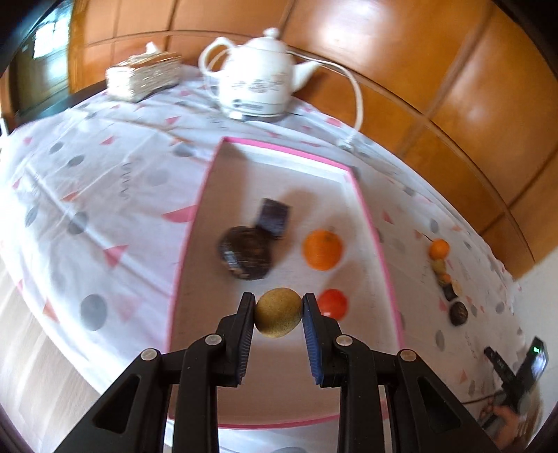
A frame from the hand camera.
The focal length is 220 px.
[request] Depth to the white teapot-shaped kettle at pixel (260,82), please. Answer in cm.
[reply] 29.0
[request] Depth to the small orange at pixel (438,248), please. Answer in cm.
[reply] 28.4
[request] Depth to the small yellow-brown round fruit at pixel (277,318), please. Answer in cm.
[reply] 10.4
[request] Depth to the red fruit at pixel (333,304), please. Answer in cm.
[reply] 16.2
[request] Depth to the pink-rimmed white tray at pixel (370,223), please. Answer in cm.
[reply] 23.0
[request] Depth to the point at (439,320), please. Answer in cm.
[reply] 22.7
[request] Checking: how far is the point at (351,65) from my camera right now in cm?
[reply] 32.0
